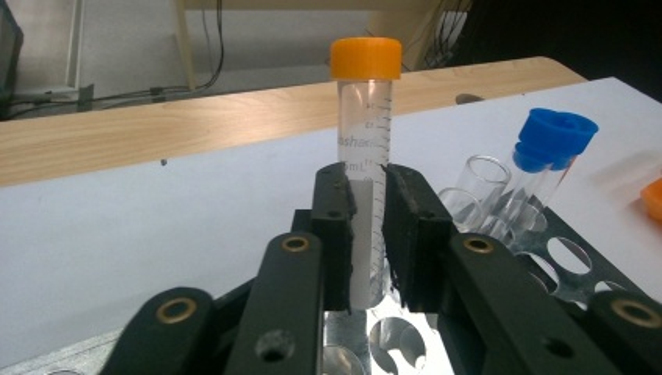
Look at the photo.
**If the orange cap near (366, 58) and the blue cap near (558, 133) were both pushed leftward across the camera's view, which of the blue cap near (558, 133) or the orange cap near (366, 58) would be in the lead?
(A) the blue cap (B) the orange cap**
B

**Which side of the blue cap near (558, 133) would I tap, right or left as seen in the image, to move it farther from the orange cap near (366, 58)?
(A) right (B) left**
B

